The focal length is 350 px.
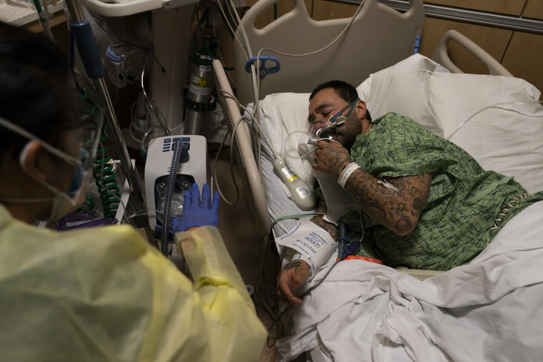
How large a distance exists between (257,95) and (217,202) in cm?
67

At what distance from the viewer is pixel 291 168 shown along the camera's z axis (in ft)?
5.12

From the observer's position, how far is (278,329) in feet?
5.33

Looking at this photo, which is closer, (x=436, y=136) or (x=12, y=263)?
(x=12, y=263)

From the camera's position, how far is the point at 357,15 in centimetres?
178

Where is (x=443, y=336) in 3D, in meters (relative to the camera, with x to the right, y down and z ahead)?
(0.49, 0.44, 1.00)

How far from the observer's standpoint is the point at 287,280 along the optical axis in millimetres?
1179

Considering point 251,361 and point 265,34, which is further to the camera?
point 265,34

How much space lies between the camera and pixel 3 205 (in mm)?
578

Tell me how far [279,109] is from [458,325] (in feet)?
3.91

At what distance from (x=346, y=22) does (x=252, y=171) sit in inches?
41.2

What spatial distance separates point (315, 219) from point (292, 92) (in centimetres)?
76

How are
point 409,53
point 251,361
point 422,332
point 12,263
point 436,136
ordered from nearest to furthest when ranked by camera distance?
point 12,263 < point 251,361 < point 422,332 < point 436,136 < point 409,53

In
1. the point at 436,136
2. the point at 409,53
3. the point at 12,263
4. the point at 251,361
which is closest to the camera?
the point at 12,263

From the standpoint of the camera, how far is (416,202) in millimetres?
1201

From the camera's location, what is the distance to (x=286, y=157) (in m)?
1.61

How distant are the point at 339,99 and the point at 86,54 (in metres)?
1.00

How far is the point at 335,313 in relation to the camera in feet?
3.59

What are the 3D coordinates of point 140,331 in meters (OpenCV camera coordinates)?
(-0.21, 0.24, 0.57)

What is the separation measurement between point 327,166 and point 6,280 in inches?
41.7

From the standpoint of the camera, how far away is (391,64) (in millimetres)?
2033

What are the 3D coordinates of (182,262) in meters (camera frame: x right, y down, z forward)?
(-0.25, 0.23, 1.00)
